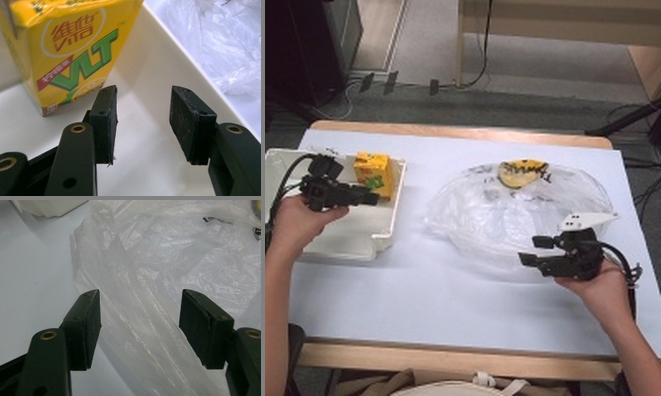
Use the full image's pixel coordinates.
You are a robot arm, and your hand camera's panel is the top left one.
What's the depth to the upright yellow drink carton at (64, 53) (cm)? Roughly 9.2cm
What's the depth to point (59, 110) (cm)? Roughly 16.0cm
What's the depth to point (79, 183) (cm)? Roughly 4.9cm
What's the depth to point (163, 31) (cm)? Roughly 12.9cm
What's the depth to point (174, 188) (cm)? Roughly 16.9cm
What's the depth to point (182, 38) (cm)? Roughly 20.7cm
